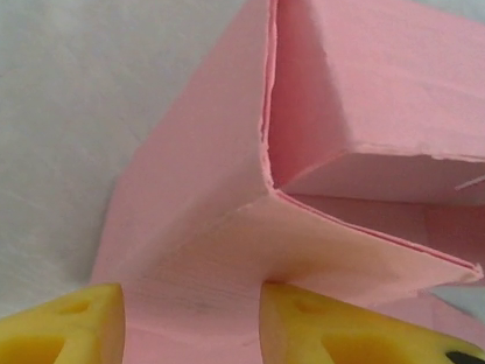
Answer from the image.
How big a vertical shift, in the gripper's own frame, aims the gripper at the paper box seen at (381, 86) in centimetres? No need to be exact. Up: 5 cm.
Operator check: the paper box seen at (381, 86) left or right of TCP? Right.
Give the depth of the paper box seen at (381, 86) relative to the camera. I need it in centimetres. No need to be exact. About 7 cm.
